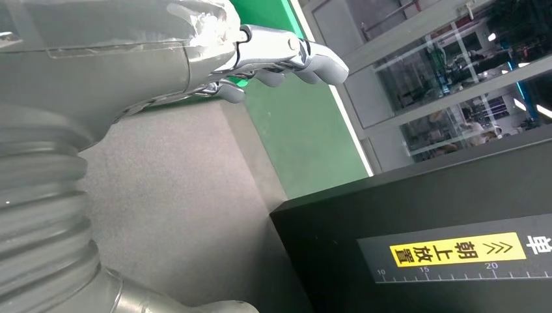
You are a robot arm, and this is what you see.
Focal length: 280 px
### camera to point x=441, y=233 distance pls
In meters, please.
0.225 m

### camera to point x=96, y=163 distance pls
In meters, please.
0.202 m

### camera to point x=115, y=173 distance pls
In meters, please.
0.211 m

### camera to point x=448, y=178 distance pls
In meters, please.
0.213 m

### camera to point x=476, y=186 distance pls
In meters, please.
0.204 m

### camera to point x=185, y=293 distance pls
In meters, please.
0.225 m

